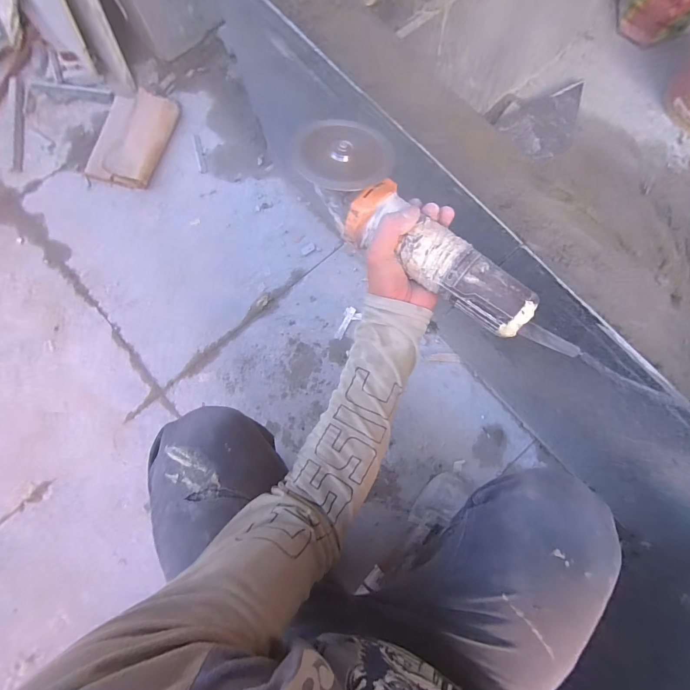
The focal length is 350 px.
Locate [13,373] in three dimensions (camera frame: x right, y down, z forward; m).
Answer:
(-0.738, 0.063, 0.769)

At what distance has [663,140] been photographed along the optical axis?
1.12 meters

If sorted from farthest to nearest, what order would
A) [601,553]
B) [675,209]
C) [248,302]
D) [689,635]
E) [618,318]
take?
[675,209] → [248,302] → [689,635] → [618,318] → [601,553]

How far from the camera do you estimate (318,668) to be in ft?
0.76

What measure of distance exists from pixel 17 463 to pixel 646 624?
1213 mm

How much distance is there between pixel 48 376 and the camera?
30.17 inches

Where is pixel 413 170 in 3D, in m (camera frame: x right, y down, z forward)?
(0.085, -0.217, 0.429)

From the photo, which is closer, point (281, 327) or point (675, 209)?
point (281, 327)

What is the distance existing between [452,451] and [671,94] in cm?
141.2

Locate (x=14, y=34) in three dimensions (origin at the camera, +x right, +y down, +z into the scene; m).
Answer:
(-0.836, -0.788, 0.874)

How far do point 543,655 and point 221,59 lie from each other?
129.1cm

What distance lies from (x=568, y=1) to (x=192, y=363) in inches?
55.04

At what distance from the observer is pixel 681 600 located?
1.738 ft

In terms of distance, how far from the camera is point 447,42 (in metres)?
0.73

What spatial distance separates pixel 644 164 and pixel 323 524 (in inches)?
56.69

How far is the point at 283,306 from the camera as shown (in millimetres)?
786

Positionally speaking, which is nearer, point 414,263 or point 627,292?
point 414,263

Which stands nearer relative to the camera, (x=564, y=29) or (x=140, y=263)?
(x=140, y=263)

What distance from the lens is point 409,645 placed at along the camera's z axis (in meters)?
0.40

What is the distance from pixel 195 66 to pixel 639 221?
4.457ft

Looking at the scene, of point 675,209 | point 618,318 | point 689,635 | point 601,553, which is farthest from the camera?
point 675,209

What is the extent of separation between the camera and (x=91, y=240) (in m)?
0.81

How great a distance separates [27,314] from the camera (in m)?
0.79
